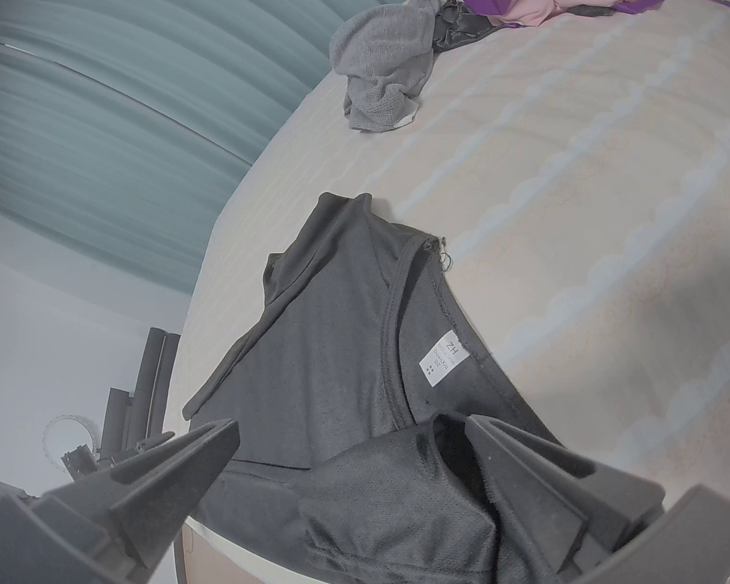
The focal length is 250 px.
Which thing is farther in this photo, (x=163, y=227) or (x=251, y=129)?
(x=163, y=227)

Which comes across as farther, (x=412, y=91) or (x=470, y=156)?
(x=412, y=91)

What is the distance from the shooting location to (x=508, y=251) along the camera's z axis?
146 millimetres

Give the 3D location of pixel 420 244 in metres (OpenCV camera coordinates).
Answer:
(0.040, -0.034, 0.175)

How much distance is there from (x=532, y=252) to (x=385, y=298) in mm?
107

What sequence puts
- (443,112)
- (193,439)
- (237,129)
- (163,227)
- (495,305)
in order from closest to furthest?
(193,439), (495,305), (443,112), (237,129), (163,227)

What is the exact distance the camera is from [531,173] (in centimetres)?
14.8

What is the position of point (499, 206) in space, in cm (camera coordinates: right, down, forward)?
(9.4, -6.0, 16.0)

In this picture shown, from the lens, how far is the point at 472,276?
158 mm

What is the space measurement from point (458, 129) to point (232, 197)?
139.4 centimetres

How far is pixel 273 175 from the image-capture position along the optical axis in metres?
0.670

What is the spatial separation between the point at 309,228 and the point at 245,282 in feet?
0.877

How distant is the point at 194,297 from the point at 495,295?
1.183 m

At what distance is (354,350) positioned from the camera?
0.196m

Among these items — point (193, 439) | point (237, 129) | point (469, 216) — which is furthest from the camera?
point (237, 129)

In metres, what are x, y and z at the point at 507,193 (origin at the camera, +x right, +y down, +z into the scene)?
(0.101, -0.070, 0.158)

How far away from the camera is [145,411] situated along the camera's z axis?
143.4cm

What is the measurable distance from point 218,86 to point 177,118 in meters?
0.327

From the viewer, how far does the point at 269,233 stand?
47.1 cm

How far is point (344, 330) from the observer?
8.43 inches

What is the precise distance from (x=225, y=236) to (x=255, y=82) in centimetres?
93.1

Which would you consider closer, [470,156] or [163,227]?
[470,156]

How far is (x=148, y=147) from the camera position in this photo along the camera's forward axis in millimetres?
1119
